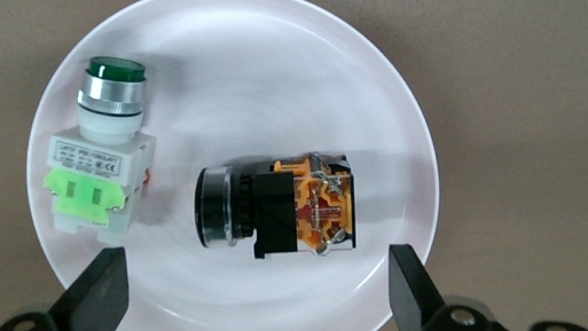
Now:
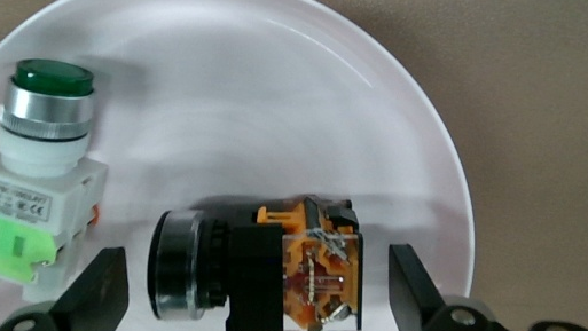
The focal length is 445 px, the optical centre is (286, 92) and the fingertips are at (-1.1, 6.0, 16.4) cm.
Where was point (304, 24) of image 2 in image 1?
[303, 21]
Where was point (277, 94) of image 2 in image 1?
[286, 76]
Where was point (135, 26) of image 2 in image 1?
[175, 29]
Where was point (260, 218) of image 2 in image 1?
[276, 168]
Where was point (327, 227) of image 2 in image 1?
[327, 172]
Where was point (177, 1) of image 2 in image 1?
[206, 8]
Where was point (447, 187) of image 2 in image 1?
[416, 140]
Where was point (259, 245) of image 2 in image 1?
[277, 186]
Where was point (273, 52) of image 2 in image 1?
[281, 43]
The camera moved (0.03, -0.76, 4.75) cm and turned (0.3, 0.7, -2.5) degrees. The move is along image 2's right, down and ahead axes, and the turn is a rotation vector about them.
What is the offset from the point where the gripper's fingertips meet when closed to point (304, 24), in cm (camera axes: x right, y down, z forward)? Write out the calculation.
Match in image 1: (303, 21)
Lens distortion: small
Corrected for the turn = (303, 21) rotated by (-0.3, -0.7, 2.5) degrees = (301, 24)
Parallax in x = 301 - 304 = -3 px, too small to triangulate
Depth by eye ≈ 14.5 cm
Right of the camera = (x - centre x) · depth / focal length = (304 - 286) · 14.5 / 445 = 0.6 cm
Down from the camera = (y - centre y) · depth / focal length = (24 - 92) · 14.5 / 445 = -2.2 cm
From the fingertips = (right, down, depth) - fingertips = (0.6, -2.2, 14.5) - (-1.1, 6.0, 16.4) = (1.7, -8.2, -1.9) cm
Would the fingertips close on that exact spot? no
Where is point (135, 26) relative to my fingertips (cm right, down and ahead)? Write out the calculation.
Match in image 1: (175, 29)
Lens distortion: small
Corrected for the turn = (175, 29) rotated by (-0.3, -0.7, 2.5) degrees = (172, 26)
Parallax in x = 172 - 135 = 37 px
Pixels from centre = 172 - 286 = -114 px
Depth = (focal length · move right - pixels from centre · move ahead) / parallax = (445 · 0.03 - (-114) · 4.75) / 37 = (13.35 - (-541.5)) / 37 = 554.85 / 37 = 15.0 cm
Right of the camera = (x - centre x) · depth / focal length = (135 - 286) · 15.0 / 445 = -5.1 cm
Down from the camera = (y - centre y) · depth / focal length = (26 - 92) · 15.0 / 445 = -2.2 cm
From the fingertips = (right, down, depth) - fingertips = (-5.1, -2.2, 15.0) - (-1.1, 6.0, 16.4) = (-4.0, -8.2, -1.4) cm
Would the fingertips close on that exact spot? no
